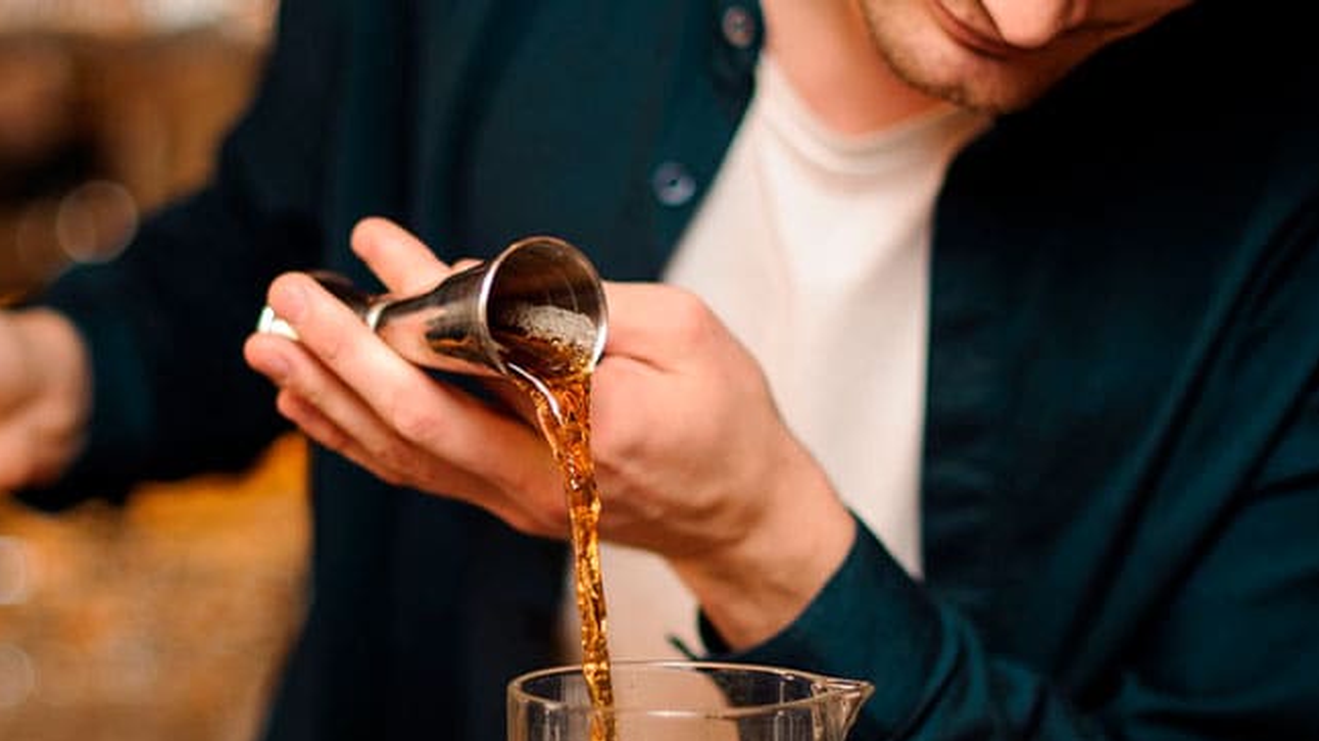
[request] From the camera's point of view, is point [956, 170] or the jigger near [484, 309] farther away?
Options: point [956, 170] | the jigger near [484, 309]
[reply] point [956, 170]
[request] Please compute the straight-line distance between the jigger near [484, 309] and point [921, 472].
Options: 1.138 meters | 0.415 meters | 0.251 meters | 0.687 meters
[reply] 0.415 meters
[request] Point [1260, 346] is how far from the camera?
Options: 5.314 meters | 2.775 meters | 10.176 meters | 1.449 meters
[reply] 1.449 meters
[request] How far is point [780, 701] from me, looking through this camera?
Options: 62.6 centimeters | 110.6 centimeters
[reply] 110.6 centimeters
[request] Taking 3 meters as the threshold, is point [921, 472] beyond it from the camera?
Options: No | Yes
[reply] No
